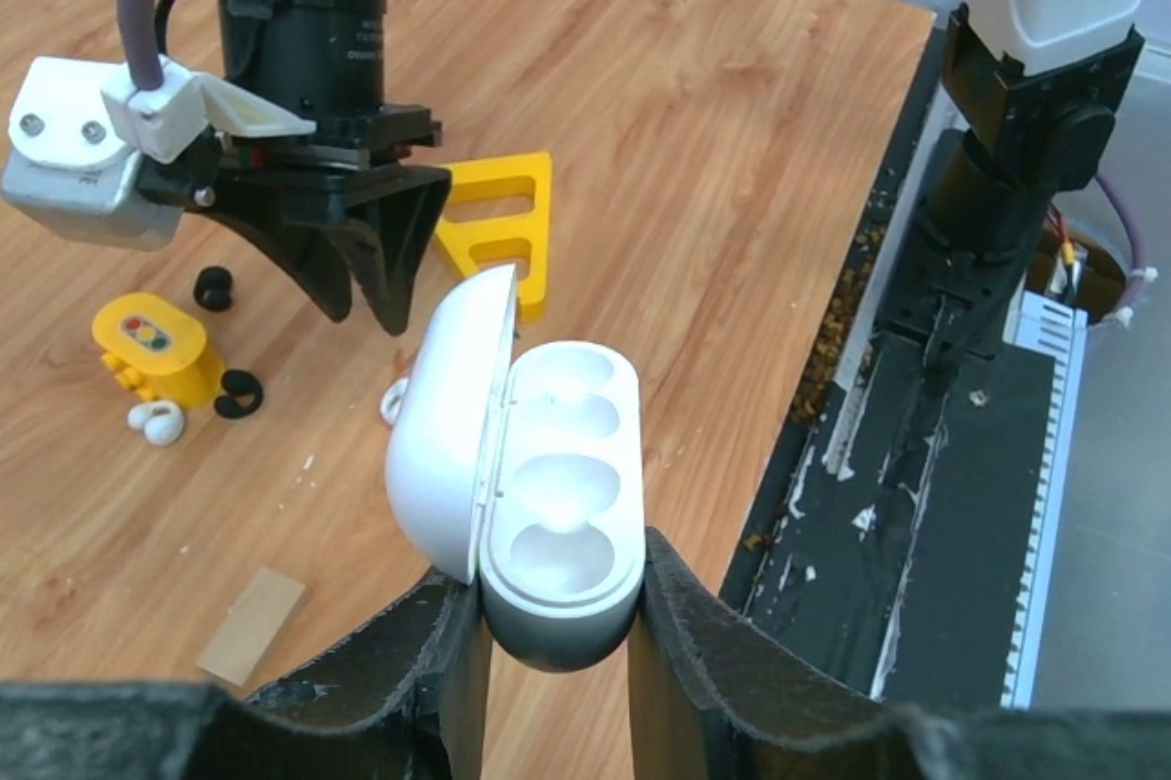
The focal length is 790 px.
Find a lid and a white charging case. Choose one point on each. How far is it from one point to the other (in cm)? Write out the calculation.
Lid: pixel (440, 460), depth: about 10.5 cm
White charging case: pixel (515, 441), depth: about 12.5 cm
Gap in the image plane: about 0.9 cm
Depth gap = 12.5 - 10.5 = 2.0 cm
Distance = sqrt(gap in the image plane^2 + depth gap^2) = sqrt(0.9^2 + 2.0^2) = 2.2 cm
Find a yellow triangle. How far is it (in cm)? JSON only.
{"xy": [484, 241], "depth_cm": 46.0}
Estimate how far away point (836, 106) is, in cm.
57.1
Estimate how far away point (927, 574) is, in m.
0.379
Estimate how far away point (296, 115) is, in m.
0.252
